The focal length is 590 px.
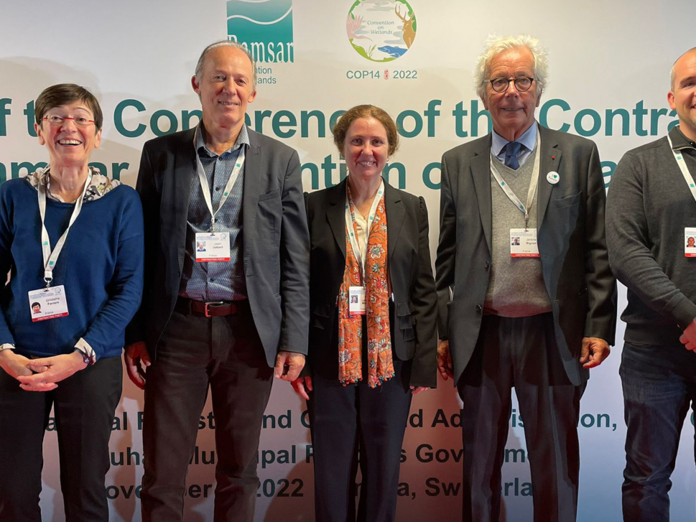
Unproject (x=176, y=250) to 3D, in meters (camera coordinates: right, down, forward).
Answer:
(-0.63, -0.04, 2.20)

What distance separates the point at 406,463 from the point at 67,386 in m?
1.71

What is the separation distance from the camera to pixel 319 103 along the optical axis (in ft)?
9.70

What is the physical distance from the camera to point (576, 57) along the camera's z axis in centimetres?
291

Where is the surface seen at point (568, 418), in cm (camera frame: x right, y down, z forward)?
(88, 63, 231)

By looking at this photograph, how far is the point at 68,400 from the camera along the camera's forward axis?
6.99 feet

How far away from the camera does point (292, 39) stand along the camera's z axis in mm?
2929

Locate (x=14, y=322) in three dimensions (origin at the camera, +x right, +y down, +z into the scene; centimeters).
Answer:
(-117, 21, 215)

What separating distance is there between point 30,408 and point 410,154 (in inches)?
77.2

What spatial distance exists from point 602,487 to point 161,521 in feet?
7.22

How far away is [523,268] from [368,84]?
4.15 feet

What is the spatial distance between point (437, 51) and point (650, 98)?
43.3 inches

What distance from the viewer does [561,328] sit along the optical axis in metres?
2.26

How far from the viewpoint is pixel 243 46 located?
2.35 metres

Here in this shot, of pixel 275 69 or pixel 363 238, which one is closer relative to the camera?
pixel 363 238

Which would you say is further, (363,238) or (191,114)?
(191,114)

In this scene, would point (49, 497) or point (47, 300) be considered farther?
point (49, 497)

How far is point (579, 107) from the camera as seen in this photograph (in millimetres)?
2921

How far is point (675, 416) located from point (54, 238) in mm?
2375

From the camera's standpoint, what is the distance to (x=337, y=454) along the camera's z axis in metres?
2.42

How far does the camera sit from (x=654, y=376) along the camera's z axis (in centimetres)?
217
